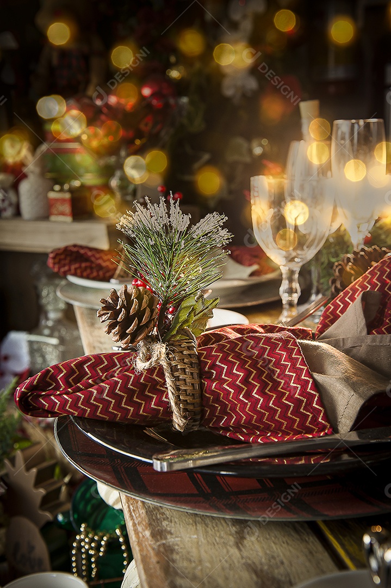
does the camera sit more than 40 centimetres from the point at x=113, y=366 Yes.
How far into the scene is the red napkin with gold chevron pattern at x=229, y=376, counting from the camera? Use a full sentence. The red napkin with gold chevron pattern at x=229, y=376 has a depth from the camera of 58 centimetres.
Could you check if the white plate at x=226, y=300 is closer to the camera than 60 centimetres? No.
What's the depth to the woven wicker napkin ring? Use a full sentence. The woven wicker napkin ring has a depth from the camera of 58 centimetres.
